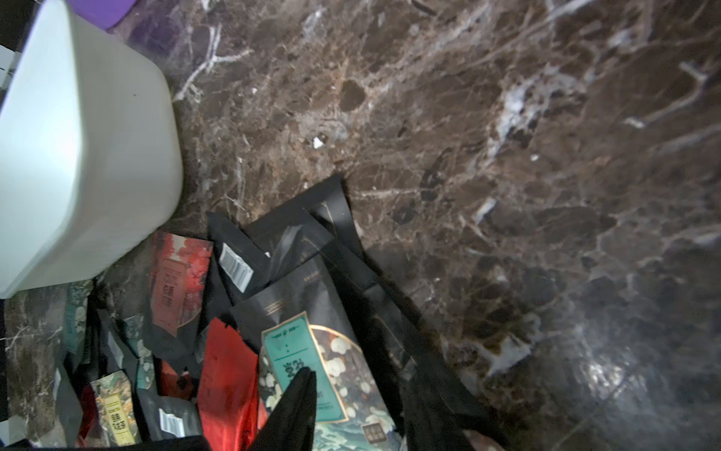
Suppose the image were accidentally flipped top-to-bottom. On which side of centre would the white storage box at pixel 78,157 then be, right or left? left
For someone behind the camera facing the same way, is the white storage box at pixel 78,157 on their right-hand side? no
